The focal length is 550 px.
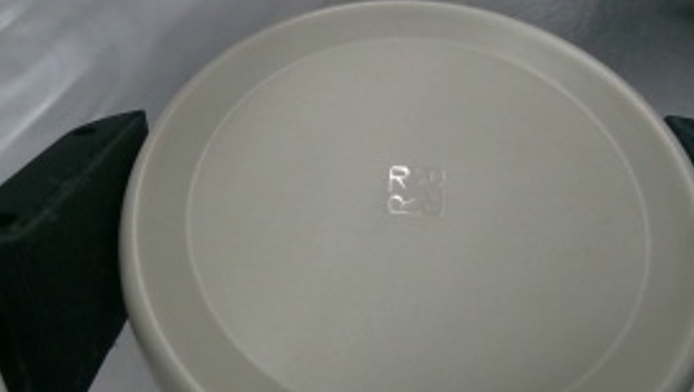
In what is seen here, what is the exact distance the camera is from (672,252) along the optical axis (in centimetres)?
6.9

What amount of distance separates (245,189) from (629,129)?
5.6 cm

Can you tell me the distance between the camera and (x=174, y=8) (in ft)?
0.654

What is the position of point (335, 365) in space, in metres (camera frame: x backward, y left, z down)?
(-0.065, 0.001, 0.020)

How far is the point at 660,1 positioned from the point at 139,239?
24.1 centimetres

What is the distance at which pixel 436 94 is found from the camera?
8.2 cm

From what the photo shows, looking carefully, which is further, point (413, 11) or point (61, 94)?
point (61, 94)

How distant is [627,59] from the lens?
0.672 feet

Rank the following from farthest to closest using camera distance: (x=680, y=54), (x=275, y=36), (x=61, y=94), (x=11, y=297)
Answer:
(x=680, y=54), (x=61, y=94), (x=275, y=36), (x=11, y=297)

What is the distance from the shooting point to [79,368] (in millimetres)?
71

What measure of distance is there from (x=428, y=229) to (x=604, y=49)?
17.2cm

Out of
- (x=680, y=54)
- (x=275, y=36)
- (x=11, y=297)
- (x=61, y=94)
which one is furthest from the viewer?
(x=680, y=54)

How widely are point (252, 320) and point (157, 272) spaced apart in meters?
0.013

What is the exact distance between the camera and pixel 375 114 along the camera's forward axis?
0.081m

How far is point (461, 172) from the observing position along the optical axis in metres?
0.077

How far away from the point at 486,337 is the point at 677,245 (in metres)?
0.028

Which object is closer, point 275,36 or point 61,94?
point 275,36

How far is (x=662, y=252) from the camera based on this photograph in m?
0.069

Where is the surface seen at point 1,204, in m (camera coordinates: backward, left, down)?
(-0.067, 0.041, 0.001)

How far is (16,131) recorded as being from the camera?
166 millimetres

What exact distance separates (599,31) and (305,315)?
196mm

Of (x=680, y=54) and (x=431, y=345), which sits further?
(x=680, y=54)

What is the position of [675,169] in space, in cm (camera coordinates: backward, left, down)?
(-7.4, -4.6, -0.4)
